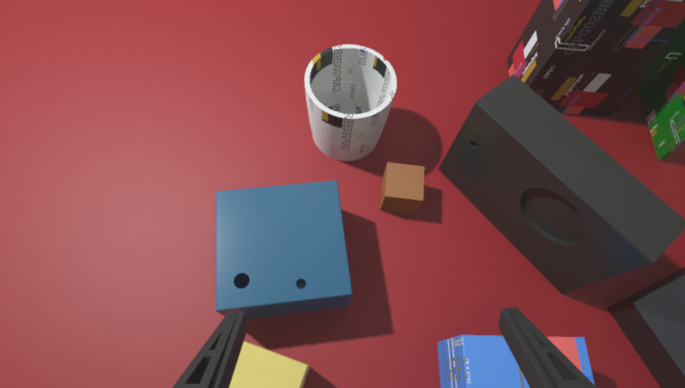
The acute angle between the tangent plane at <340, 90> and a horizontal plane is 85°.
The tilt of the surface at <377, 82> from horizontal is 87°.
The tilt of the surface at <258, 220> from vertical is 90°.
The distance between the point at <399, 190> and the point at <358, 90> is 9.5 cm.
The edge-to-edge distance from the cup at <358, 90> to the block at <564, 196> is 5.0 cm.
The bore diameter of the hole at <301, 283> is 0.6 cm.
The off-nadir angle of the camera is 24°.
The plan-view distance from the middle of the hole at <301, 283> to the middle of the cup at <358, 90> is 14.0 cm.
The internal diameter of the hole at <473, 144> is 0.6 cm.
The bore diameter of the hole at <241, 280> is 0.9 cm.
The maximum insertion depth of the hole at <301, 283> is 0.9 cm.
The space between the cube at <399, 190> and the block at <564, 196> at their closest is 2.2 cm.
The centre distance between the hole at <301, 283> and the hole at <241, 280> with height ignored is 3.5 cm.
